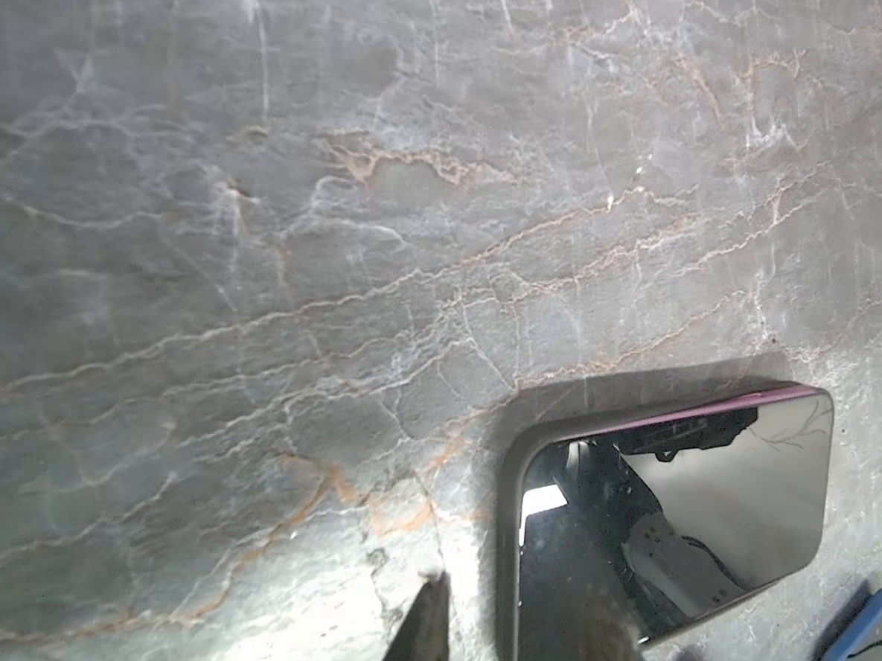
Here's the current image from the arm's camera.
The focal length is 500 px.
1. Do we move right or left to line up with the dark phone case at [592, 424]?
Right.
